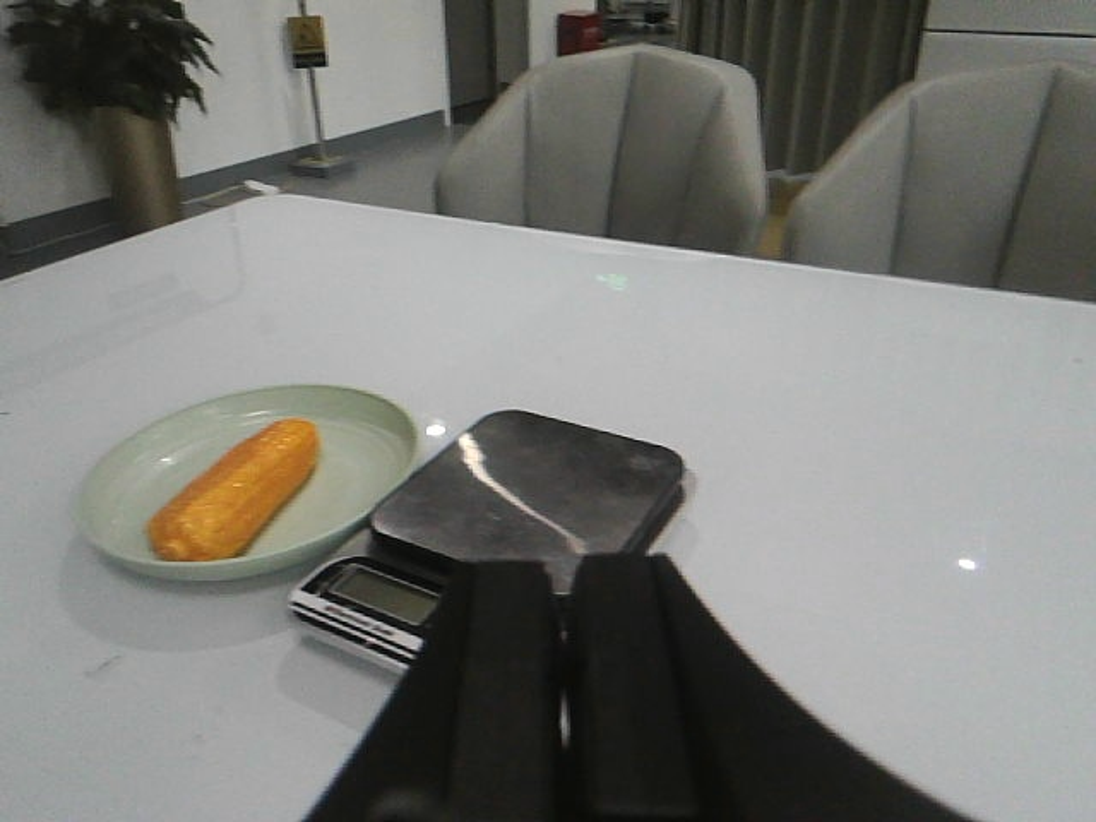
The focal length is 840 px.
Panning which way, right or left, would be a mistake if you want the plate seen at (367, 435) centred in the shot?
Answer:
Right
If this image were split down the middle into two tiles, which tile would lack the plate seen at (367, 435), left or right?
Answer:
Right
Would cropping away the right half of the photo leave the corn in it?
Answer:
Yes
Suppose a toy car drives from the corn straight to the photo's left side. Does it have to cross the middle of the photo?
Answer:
No
